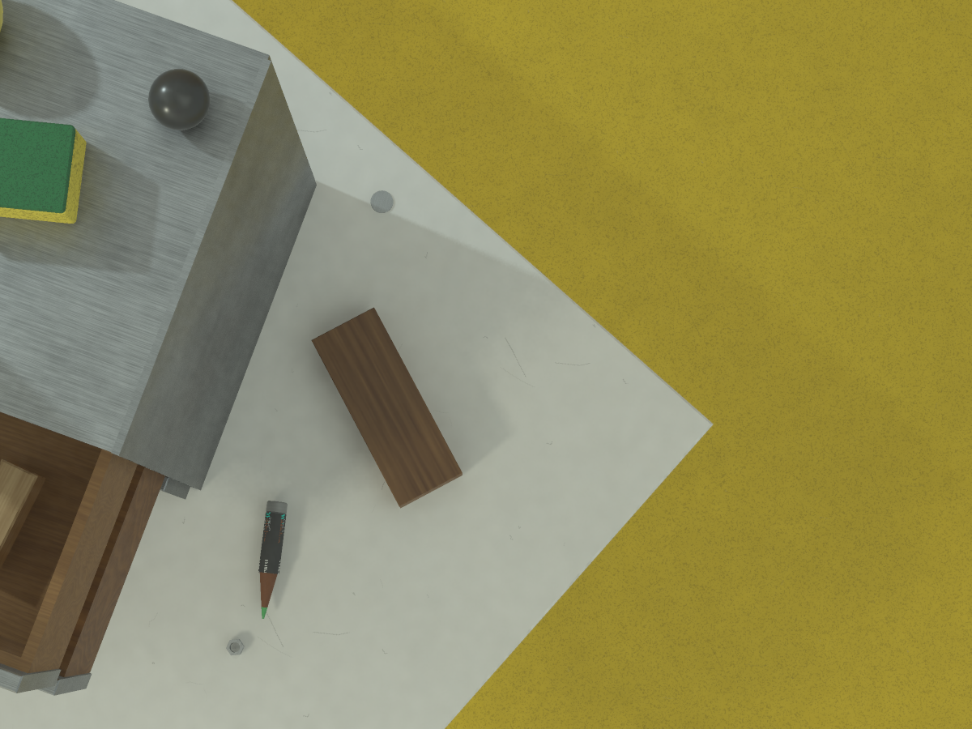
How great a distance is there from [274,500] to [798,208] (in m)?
1.162

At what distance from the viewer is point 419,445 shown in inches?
61.62

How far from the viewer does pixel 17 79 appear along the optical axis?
1.252 m

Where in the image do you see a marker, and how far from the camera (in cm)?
[271, 549], 156.8 cm

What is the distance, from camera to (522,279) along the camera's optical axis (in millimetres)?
1616

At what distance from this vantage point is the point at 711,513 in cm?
248.0

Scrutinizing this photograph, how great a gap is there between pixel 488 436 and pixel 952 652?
3.606 feet

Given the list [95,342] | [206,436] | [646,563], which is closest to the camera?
[95,342]

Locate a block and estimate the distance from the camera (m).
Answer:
(387, 407), 1.569 m

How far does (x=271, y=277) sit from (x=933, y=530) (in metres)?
1.228

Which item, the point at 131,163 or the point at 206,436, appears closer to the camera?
the point at 131,163

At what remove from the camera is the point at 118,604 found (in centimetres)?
157.8

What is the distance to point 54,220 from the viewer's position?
1.233 m

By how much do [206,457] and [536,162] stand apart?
108.2 cm

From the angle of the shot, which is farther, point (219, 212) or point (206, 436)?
point (206, 436)

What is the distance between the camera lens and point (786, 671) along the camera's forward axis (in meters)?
2.455

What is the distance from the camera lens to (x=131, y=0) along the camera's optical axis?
164.4 centimetres

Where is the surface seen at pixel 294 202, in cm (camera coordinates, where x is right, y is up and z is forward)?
(-15.7, 13.2, 154.4)

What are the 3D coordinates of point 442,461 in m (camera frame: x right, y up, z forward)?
(-0.036, -0.080, 1.564)
